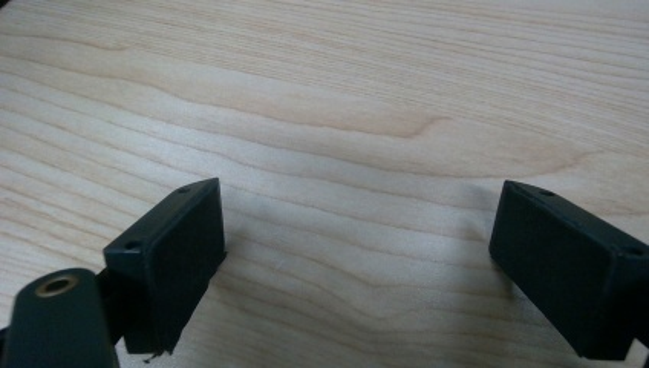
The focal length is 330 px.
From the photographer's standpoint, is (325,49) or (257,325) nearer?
(257,325)

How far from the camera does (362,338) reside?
0.292 ft

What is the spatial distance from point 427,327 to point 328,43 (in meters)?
0.115

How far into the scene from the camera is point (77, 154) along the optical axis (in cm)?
11.7

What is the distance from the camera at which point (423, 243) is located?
0.101m

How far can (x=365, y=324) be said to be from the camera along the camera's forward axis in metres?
0.091

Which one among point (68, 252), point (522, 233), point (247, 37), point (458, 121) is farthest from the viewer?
point (247, 37)

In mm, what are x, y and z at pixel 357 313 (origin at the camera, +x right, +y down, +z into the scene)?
(9, 36, 92)

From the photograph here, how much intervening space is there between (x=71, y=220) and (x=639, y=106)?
205 mm

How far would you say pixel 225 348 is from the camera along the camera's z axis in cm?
8.8

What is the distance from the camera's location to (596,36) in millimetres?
143

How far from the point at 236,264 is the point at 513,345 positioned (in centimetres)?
7.9

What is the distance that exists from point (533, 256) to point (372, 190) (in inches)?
1.92

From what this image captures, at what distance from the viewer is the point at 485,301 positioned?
0.093m

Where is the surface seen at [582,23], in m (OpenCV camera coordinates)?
(0.115, -0.071, 0.147)

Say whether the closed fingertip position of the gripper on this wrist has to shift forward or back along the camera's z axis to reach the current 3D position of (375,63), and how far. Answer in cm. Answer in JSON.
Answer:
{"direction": "forward", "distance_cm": 2.4}

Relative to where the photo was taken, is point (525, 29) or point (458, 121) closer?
point (458, 121)

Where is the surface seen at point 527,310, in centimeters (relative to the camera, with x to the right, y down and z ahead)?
(5.7, 3.5, 9.2)

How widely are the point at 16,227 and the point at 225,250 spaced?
0.223ft

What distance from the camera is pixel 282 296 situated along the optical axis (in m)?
0.094

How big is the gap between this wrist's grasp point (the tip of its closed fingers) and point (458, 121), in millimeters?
51

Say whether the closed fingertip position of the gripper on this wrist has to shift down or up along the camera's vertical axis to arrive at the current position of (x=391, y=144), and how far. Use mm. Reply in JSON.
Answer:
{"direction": "up", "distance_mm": 20}

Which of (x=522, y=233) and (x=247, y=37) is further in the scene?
(x=247, y=37)

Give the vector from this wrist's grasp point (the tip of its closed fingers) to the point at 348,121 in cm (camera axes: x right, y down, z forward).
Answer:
(0.0, -2.9, 1.0)

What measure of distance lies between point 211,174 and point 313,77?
55mm

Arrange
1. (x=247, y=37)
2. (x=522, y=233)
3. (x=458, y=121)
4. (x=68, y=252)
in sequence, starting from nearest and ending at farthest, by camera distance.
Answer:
(x=522, y=233) < (x=68, y=252) < (x=458, y=121) < (x=247, y=37)

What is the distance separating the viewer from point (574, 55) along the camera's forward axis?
137 mm
